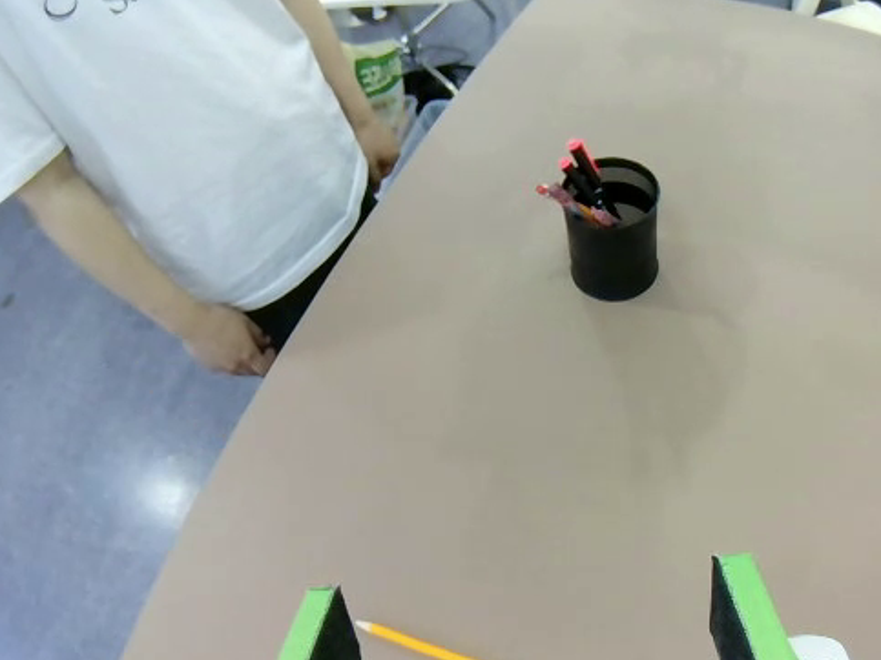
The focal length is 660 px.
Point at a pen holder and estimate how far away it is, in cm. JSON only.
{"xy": [613, 257], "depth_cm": 54.1}
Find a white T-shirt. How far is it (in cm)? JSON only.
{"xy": [150, 62], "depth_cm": 51.6}
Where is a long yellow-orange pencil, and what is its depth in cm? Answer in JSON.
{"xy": [382, 631], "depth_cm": 48.1}
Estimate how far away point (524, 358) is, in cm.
58.0
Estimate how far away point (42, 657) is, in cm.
151.0
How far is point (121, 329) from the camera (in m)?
2.025
